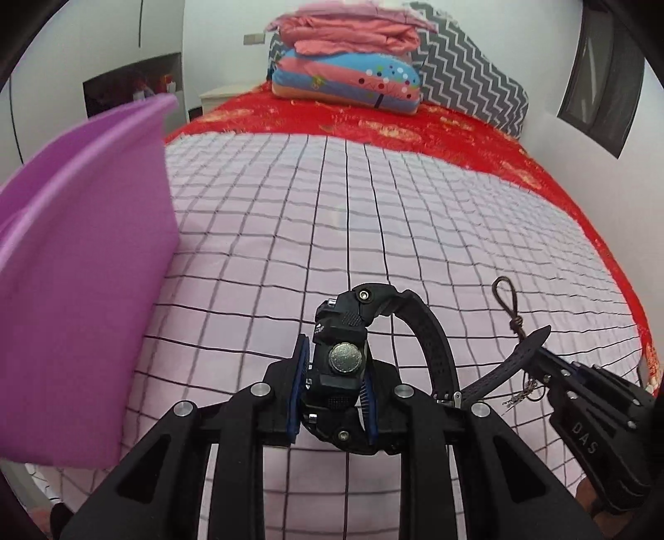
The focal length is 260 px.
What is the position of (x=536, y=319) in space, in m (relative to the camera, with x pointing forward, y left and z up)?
(0.285, -0.304, -0.063)

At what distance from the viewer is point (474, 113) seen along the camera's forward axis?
1.280 meters

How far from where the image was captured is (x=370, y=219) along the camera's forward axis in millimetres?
367

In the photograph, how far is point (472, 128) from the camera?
3.641 feet

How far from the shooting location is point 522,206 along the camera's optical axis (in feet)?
1.755

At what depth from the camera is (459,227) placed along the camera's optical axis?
395mm

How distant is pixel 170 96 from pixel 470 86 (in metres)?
1.814

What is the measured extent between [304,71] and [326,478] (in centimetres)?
115.1

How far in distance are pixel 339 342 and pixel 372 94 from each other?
42.57 inches

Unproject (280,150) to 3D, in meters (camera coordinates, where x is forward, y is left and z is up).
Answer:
(0.492, 0.112, 0.272)

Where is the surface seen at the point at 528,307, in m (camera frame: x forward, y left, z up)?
(0.299, -0.295, -0.045)

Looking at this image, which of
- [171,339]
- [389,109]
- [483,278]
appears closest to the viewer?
[171,339]

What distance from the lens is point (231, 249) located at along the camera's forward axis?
29.0 centimetres

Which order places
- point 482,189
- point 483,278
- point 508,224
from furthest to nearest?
1. point 482,189
2. point 508,224
3. point 483,278

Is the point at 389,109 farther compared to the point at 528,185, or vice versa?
the point at 389,109

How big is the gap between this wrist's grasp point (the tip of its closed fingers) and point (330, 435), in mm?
58

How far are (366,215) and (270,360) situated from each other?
0.253 metres

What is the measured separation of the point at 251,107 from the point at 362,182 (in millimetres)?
694

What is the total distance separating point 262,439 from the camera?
6.4cm

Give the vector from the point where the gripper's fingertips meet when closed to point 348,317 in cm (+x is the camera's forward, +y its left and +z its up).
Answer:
(-4.3, -0.6, 2.1)

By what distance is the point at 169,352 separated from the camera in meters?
0.199

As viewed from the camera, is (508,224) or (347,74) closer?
(508,224)

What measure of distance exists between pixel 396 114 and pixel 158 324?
44.48 inches

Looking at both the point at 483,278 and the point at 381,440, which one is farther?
the point at 483,278

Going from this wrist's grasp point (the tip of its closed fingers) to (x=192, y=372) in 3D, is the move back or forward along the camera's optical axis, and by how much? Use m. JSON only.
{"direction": "forward", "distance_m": 0.062}

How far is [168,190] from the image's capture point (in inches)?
9.12

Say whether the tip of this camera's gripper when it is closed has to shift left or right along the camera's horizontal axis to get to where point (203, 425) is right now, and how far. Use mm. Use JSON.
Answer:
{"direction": "left", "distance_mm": 40}
